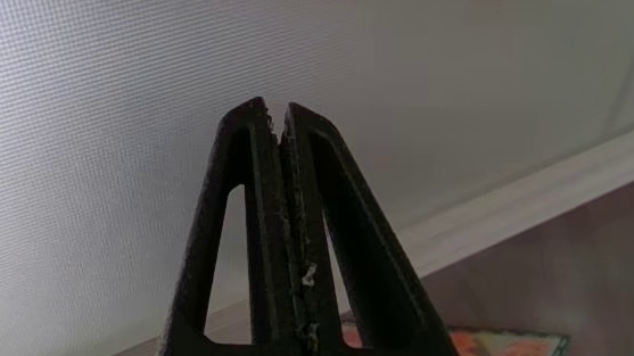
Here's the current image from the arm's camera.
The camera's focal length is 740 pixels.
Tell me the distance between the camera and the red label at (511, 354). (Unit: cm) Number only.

72

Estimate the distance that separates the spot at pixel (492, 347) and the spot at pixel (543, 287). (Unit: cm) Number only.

10

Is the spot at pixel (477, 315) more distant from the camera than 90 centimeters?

no

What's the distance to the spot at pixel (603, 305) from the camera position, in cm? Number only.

66

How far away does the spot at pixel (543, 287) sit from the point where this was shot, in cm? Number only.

64

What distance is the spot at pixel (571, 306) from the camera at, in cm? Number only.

66

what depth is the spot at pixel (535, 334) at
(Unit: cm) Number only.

70

